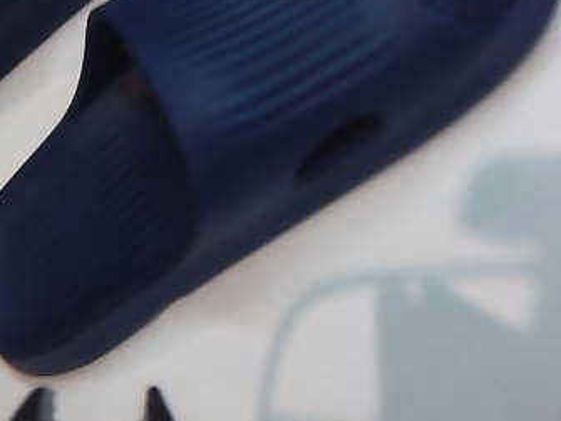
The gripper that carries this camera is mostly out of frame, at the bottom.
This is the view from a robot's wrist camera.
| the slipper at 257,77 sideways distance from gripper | 3.5 centimeters right |
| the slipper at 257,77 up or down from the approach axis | down |
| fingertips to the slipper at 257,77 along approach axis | 15.8 centimeters |
